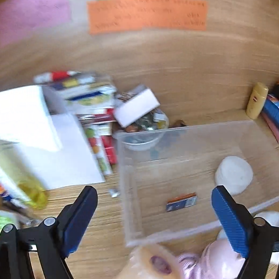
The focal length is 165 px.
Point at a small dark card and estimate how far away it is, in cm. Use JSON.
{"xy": [181, 203], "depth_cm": 22.3}
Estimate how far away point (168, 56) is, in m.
0.277
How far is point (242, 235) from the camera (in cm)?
6.2
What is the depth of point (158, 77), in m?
0.304
